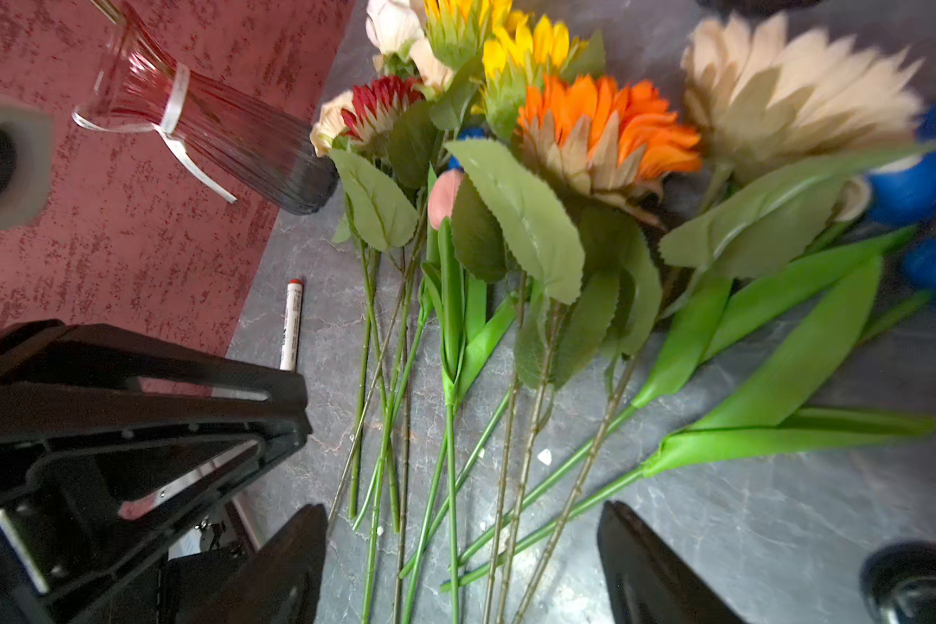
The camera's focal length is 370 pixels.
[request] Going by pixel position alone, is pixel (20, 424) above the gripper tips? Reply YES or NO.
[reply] YES.
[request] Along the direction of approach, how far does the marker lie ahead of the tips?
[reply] 34.9cm.
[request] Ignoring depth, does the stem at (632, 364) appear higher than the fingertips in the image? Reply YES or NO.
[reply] YES.
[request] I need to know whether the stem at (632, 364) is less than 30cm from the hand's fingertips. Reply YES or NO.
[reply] YES
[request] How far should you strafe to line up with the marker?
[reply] Estimate: 20.0cm to the left.
